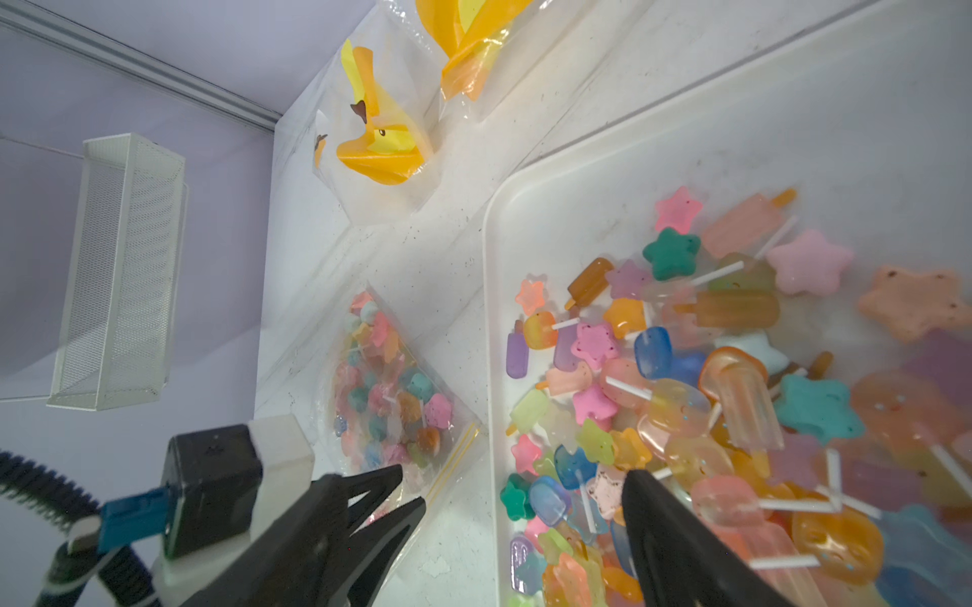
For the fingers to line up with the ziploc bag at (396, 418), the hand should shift 7 centimetres to the left.
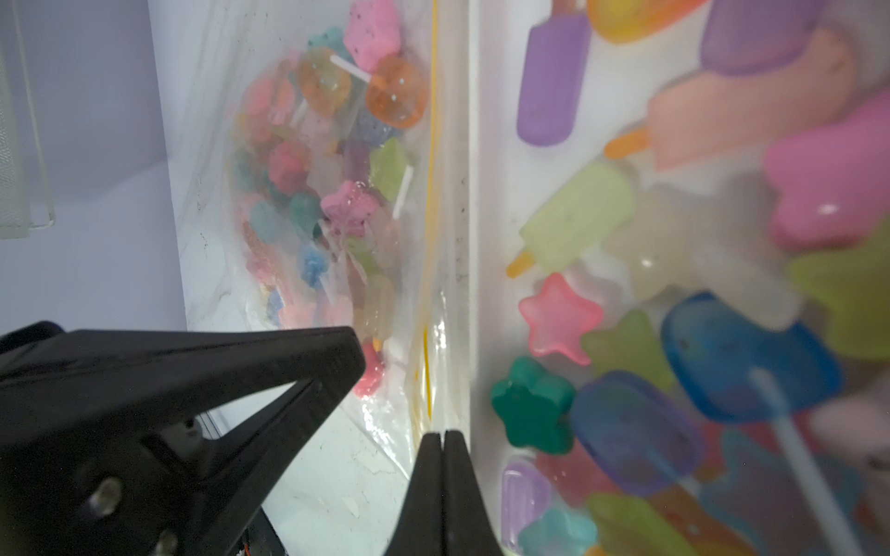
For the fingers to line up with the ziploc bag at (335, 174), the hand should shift 5 centimetres to the left.
